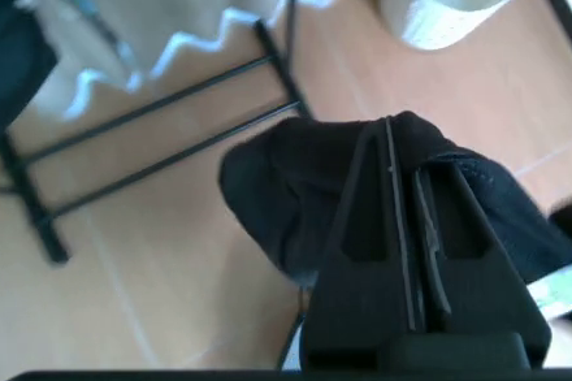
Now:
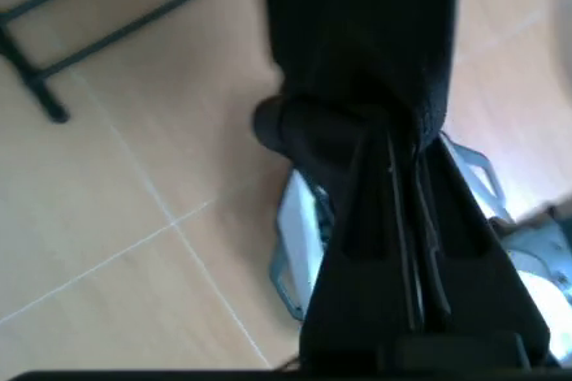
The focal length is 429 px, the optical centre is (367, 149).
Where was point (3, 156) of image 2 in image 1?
out of view
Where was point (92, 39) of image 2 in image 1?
[108, 181]
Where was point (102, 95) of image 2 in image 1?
[107, 236]
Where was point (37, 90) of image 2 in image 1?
[42, 230]
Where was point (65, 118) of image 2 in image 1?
[66, 259]
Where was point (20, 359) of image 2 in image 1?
out of view
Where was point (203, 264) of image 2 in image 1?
out of view
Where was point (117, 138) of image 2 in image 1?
[115, 281]
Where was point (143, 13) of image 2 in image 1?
[161, 158]
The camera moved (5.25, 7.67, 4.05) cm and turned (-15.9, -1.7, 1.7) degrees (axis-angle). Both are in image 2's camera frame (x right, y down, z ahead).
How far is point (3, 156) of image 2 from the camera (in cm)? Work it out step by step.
Match in image 1: out of view, so can't triangulate
Depth ≈ 112.0 cm
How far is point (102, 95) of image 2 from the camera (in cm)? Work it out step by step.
Match in image 1: (107, 236)
Lens distortion: small
Corrected for the turn = (107, 236) rotated by (15.9, 1.7, -1.7) degrees = (130, 122)
Shift in x = 130 − 102 = 28 px
Pixels from centre = 130 − 367 = -237 px
Depth = (focal length × move right − pixels from centre × move ahead) ÷ shift = (429 × 5.25 − (-237) × 4.05) ÷ 28 = (2252.25 − (-959.85)) ÷ 28 = 3212.1 ÷ 28 = 114.7 cm
